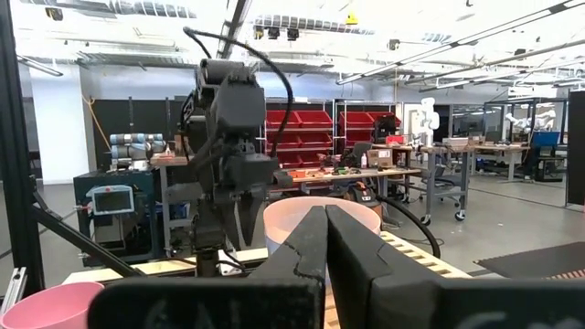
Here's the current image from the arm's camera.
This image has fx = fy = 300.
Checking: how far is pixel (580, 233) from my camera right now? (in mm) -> Around 3212 millimeters.
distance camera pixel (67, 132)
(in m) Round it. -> Around 4.80 meters.
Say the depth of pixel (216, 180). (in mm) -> Around 404 millimeters.
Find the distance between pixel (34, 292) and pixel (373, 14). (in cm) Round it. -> Around 439 centimeters.
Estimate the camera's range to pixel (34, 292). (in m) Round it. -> Around 0.61 meters.
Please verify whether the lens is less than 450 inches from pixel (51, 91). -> Yes.
